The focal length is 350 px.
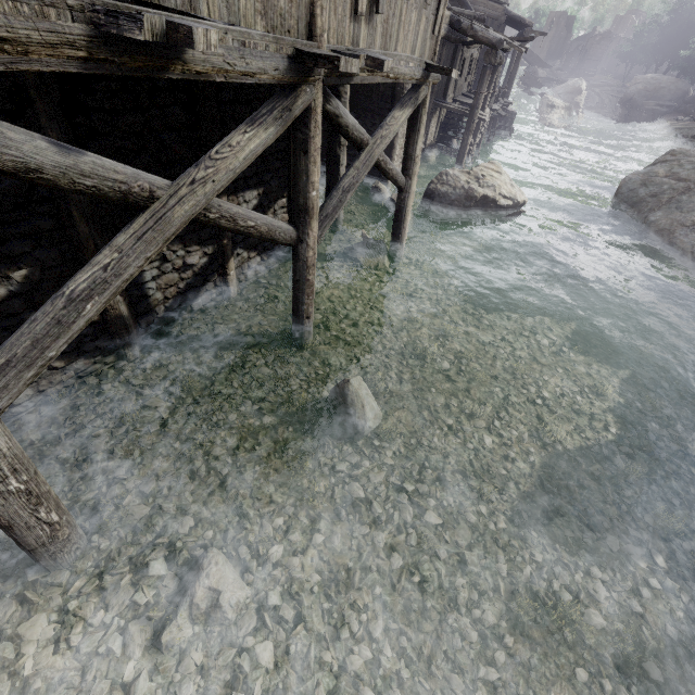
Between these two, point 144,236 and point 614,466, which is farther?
point 614,466

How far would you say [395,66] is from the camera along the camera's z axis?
6043 millimetres

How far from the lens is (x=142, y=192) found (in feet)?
10.7

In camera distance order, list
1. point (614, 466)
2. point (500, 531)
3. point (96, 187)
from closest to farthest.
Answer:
point (96, 187)
point (500, 531)
point (614, 466)

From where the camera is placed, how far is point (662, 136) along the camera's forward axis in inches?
1310

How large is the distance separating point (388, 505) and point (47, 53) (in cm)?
563

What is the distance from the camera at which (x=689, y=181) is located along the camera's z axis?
14.0 meters

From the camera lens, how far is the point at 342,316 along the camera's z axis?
8117 mm

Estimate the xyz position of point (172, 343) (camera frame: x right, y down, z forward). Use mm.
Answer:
(-3324, -72, 6586)

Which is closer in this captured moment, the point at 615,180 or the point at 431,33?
the point at 431,33

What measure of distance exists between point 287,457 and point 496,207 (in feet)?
39.3

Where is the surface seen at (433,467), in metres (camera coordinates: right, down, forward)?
(1.40, 1.95, 5.63)

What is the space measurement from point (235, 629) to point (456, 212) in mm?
12942

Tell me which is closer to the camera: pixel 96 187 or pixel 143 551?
pixel 96 187

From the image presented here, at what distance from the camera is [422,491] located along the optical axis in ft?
17.3

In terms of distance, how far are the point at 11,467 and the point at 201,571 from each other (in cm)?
214

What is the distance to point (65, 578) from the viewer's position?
3826 millimetres

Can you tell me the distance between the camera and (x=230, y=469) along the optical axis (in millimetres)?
5051

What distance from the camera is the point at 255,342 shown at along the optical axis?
7016 mm

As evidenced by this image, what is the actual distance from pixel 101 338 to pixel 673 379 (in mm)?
11934

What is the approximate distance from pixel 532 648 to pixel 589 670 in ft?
2.08

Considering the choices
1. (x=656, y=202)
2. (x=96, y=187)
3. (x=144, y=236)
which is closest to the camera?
(x=96, y=187)

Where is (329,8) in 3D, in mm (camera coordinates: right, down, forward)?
(-218, -4135, 4234)
